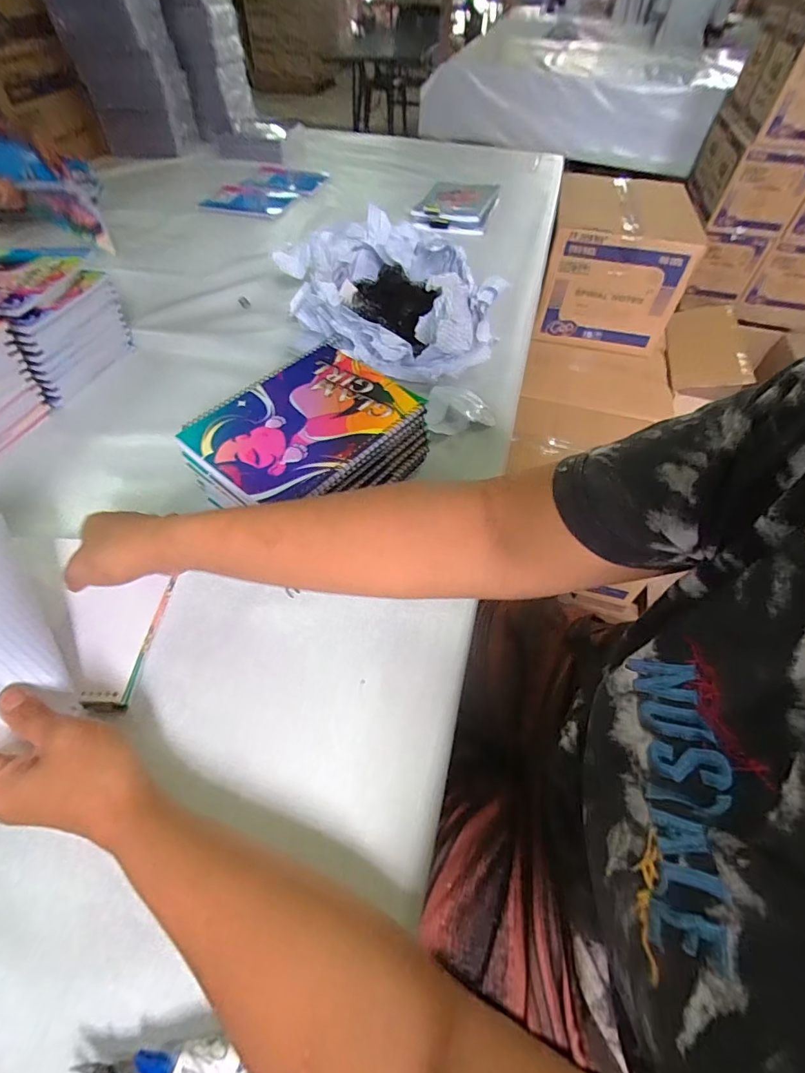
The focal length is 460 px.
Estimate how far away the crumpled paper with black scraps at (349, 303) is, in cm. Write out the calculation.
Endpoints: (276, 251), (487, 356)
Physical span ≈ 34.2 cm
Span in pixels = √((487 − 276)² + (356 − 251)²) = 236 px
Distance from the camera = focal length × physical span / span in pixels = 460 × 34.2 / 236 = 66.7 cm
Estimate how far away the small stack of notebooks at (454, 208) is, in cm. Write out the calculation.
Endpoints: (415, 206), (493, 210)
Physical span ≈ 17.4 cm
Span in pixels = √((493 − 415)² + (210 − 206)²) = 78 px
Distance from the camera = focal length × physical span / span in pixels = 460 × 17.4 / 78 = 102.6 cm
